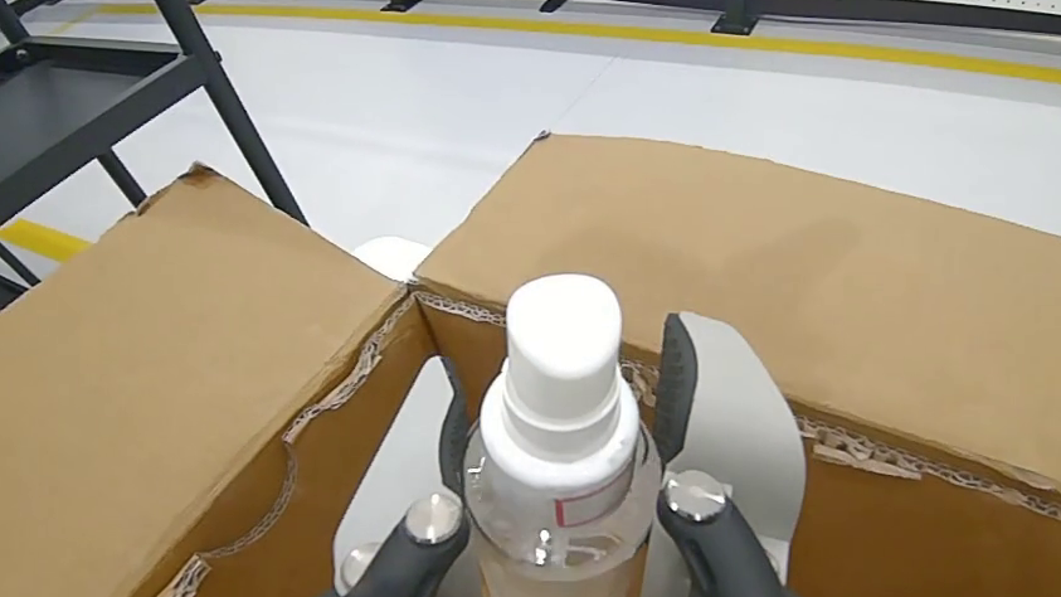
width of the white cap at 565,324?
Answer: 1.6 centimeters
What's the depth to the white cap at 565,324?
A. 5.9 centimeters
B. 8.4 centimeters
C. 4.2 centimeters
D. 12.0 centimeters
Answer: B
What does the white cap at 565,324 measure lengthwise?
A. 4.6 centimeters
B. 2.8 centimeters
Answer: B
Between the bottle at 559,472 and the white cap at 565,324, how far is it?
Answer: 2.4 centimeters
